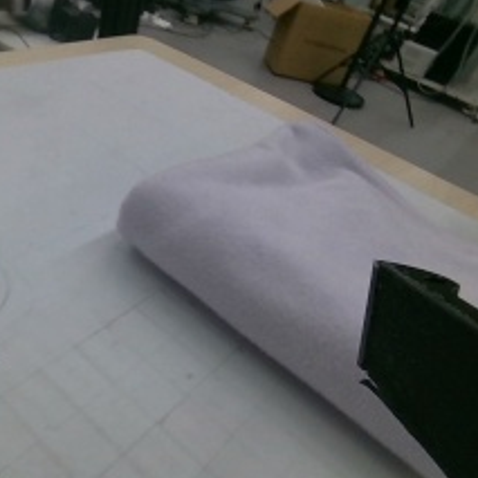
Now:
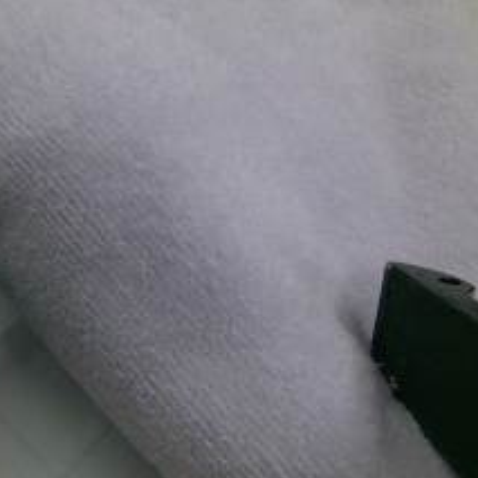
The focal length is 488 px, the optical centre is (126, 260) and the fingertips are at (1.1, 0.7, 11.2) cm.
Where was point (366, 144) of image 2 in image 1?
[336, 231]
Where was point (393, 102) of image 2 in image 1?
[345, 219]
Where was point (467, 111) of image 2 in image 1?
[378, 224]
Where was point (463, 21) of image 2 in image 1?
[373, 196]
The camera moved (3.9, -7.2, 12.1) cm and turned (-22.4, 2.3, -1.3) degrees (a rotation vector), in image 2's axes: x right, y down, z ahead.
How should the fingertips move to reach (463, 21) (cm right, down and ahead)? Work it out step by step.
Same point in image 1: (373, 196)
Lens distortion: small
With the camera's turn undone = (373, 196) rotated by (22.4, -2.3, 1.3) degrees = (385, -10)
Disparity in x = 385 − 463 = -78 px
Pixels from centre = 385 − 126 = 259 px
Depth = (focal length × move right − pixels from centre × move ahead) ÷ disparity = (488 × 3.9 − 259 × 12.1) ÷ (-78) = (1903.2 − 3133.9) ÷ (-78) = -1230.7 ÷ (-78) = 15.8 cm
Right of the camera ≈ 11.0 cm
Down from the camera ≈ -7.9 cm
From the fingertips = (right, down, depth) − fingertips = (11.0, -7.9, 15.8) − (1.1, 0.7, 11.2) = (9.9, -8.6, 4.6) cm
Between the fingers? no
